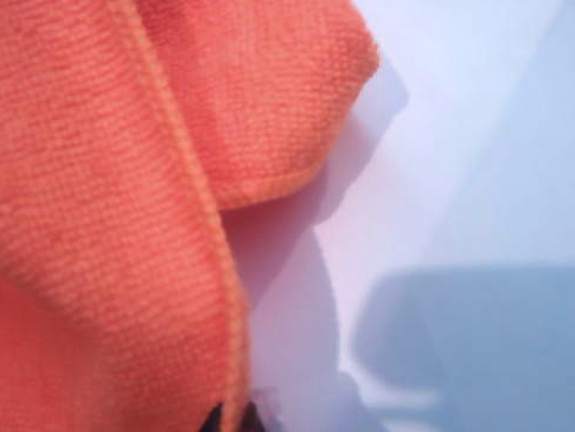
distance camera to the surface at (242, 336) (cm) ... 10
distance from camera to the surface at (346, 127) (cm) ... 15
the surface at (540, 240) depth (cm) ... 13
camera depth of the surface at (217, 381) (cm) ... 11
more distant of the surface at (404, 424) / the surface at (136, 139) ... surface at (404, 424)
